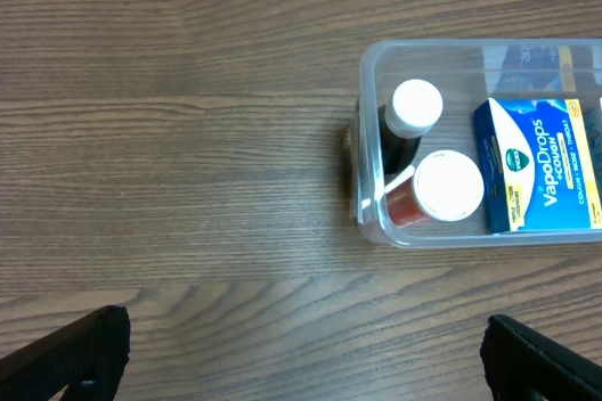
Question: Is the gripper going to be short of the blue box at [543, 196] even after moving 10 inches in the direction it points?
Answer: No

Question: How far does the blue box at [543, 196] sit to either side of the jaws? A rough figure will do.
Answer: Right by 7 inches

Question: Would a move to the left bring the gripper in line with the small black bottle at [411, 112]?
Answer: No

Question: How far is the small black bottle at [411, 112] beyond where the jaws currently end, along the gripper axis? A rough figure will do.
Answer: 5 inches

